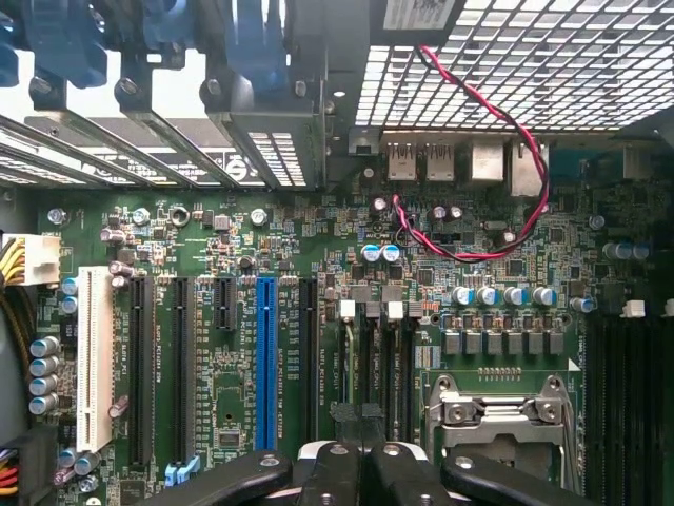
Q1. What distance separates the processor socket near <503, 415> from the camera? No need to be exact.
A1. 20 cm

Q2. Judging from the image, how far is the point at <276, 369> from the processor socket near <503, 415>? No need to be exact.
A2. 11 cm

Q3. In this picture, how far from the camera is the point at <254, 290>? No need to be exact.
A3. 21 cm

